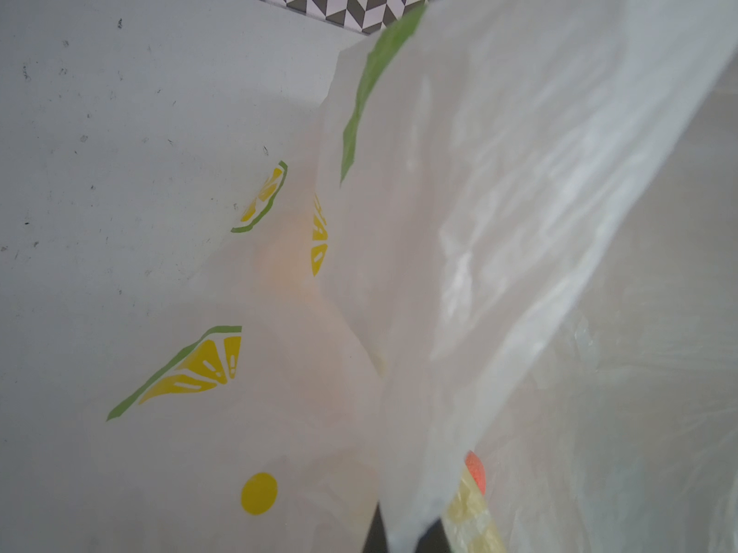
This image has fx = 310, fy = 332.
What's the depth of point (162, 105) in this frame? Roughly is fine.
Answer: 0.29m
I'd like the distance from the camera to point (193, 516). Roughly is fine.
Answer: 0.18m
how much behind point (164, 438) is point (198, 323)
Roughly is fine.
Answer: 0.03m
How far is point (52, 528) from where the picture was taken? Roughly is fine.
Answer: 0.17m
the depth at point (105, 409)? Roughly is fine.
Answer: 0.19m
I'd like the distance from the camera to point (46, 493). Roughly is fine.
Answer: 0.17m
Please give distance of point (105, 409) from point (193, 516). Roughly is fine.
Answer: 0.08m
